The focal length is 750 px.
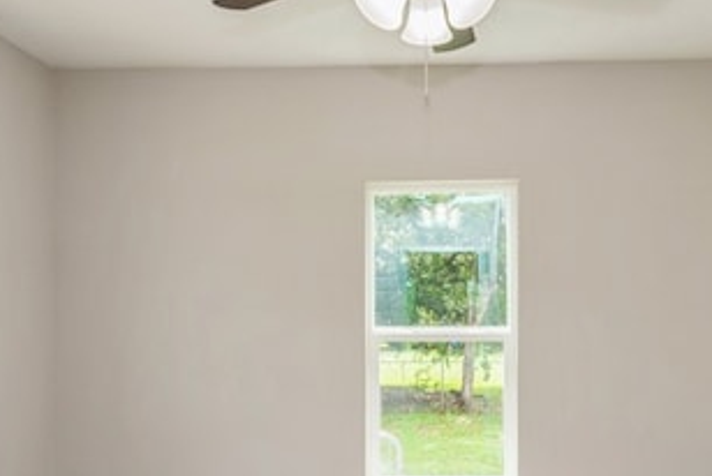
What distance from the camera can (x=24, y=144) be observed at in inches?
143

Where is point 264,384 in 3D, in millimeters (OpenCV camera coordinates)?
(-435, 721, 3645)

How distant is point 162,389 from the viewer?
3705 mm

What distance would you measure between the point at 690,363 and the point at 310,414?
1842 mm

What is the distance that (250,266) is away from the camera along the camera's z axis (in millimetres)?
3705

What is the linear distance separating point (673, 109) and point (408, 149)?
129cm

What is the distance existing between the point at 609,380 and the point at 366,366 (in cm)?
117

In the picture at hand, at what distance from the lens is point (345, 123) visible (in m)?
3.73

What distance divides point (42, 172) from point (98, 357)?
3.02 ft

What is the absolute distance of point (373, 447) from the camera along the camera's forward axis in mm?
3639

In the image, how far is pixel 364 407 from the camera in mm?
3589

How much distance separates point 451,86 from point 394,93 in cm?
28

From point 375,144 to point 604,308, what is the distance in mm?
1365

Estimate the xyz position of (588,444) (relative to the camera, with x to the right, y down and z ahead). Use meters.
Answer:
(1.12, 0.99, 3.42)

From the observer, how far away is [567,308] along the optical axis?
350cm

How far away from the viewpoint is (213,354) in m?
3.69

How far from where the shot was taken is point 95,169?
385 centimetres

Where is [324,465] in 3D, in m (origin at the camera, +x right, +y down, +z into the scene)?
(-0.15, 1.11, 3.57)
